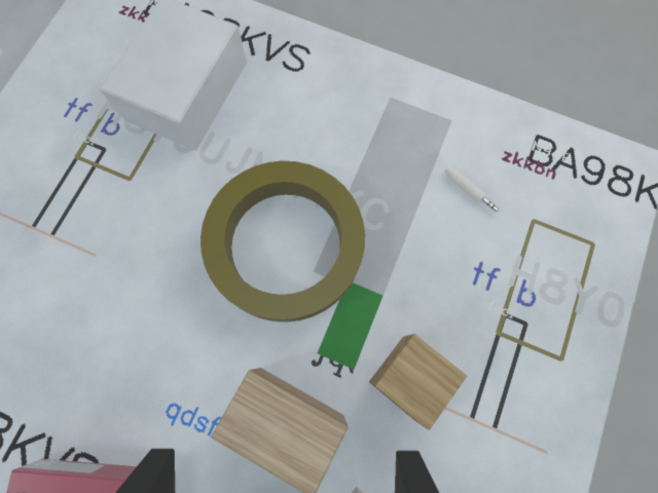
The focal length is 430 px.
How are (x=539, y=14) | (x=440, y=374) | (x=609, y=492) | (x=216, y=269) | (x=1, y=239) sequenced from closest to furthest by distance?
1. (x=440, y=374)
2. (x=216, y=269)
3. (x=1, y=239)
4. (x=609, y=492)
5. (x=539, y=14)

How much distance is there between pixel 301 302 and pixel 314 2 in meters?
1.189

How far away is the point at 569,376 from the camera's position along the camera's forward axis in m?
0.283

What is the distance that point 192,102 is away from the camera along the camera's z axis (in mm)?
284

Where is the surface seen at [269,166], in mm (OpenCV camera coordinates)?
(-40, -54, 291)

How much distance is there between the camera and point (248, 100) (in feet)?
1.082

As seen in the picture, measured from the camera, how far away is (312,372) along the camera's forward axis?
281 mm

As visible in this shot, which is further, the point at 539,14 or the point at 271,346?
the point at 539,14

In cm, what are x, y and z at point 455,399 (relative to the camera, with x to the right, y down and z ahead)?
(8.3, 9.9, 27.9)

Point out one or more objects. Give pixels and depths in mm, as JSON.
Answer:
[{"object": "block", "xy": [282, 429], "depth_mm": 224}, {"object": "plug", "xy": [469, 186], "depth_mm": 307}, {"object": "cube", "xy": [418, 380], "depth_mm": 245}]

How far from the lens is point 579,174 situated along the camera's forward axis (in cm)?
32.0

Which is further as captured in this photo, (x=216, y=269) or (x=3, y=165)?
(x=3, y=165)

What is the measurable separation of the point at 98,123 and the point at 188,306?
0.518 ft

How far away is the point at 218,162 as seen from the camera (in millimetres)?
317

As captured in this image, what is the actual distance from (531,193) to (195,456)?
29.1 cm

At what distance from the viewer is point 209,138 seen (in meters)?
0.321

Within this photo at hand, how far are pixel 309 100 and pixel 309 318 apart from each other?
0.167 meters

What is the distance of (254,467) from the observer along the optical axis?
26.6cm
